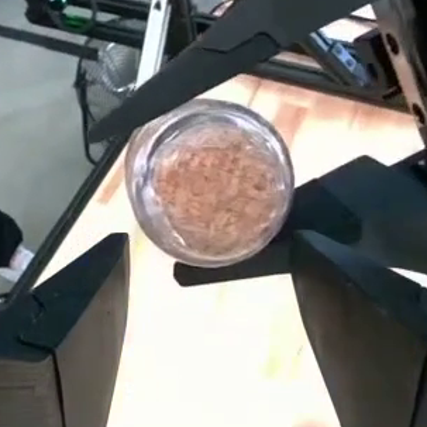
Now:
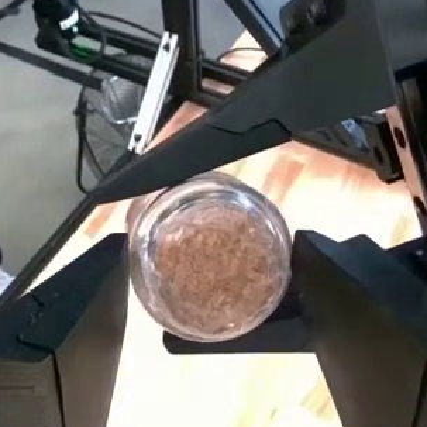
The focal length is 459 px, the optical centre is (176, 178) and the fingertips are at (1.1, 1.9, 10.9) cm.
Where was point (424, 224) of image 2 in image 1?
[425, 135]
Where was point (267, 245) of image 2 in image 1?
[265, 161]
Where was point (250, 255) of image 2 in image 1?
[249, 173]
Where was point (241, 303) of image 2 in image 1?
[245, 222]
